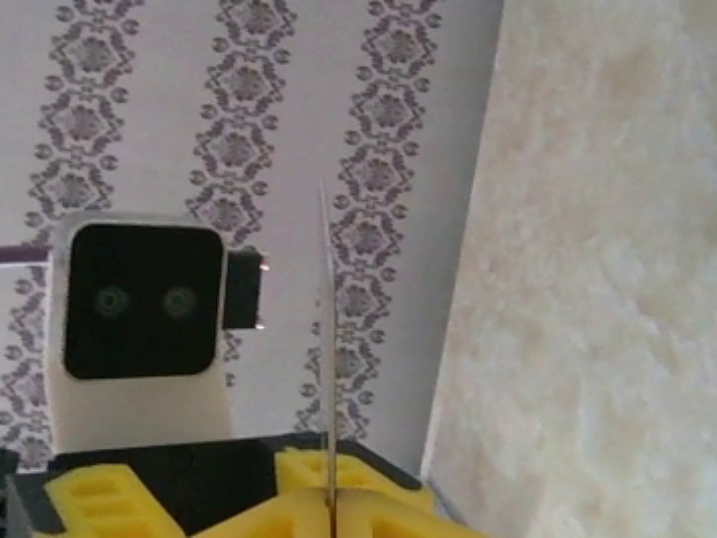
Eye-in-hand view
Question: How far is the spot at pixel [585, 95] from me, looking through this camera (cm)? Round it. Leave out the unit.
Answer: 51

Question: Which is the closer of the two, the spot at pixel [560, 77] or the spot at pixel [466, 295]?
Answer: spot at pixel [560, 77]

Question: What is the Euclidean distance between the spot at pixel [466, 317] and the spot at pixel [466, 295] (cm)? Round it. Leave out the unit.
Answer: 2

Question: The spot at pixel [560, 77] from the spot at pixel [19, 19], distance (cm)? Round it. Leave out the unit.
Answer: 45

Question: Estimate depth: the spot at pixel [19, 19]. [cm] Round it. Leave out the unit.
Answer: 65

Question: What's the z-distance of the spot at pixel [697, 281] from the camera (cm)? Round it. Leave out the unit.
Answer: 37

